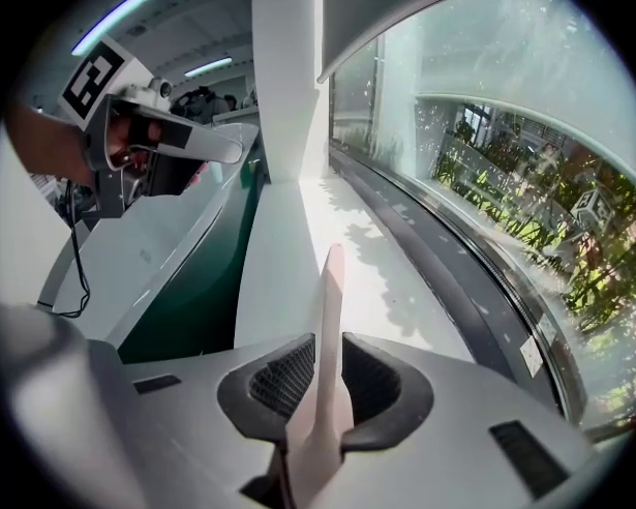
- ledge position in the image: (379,275)
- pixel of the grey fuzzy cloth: not in view
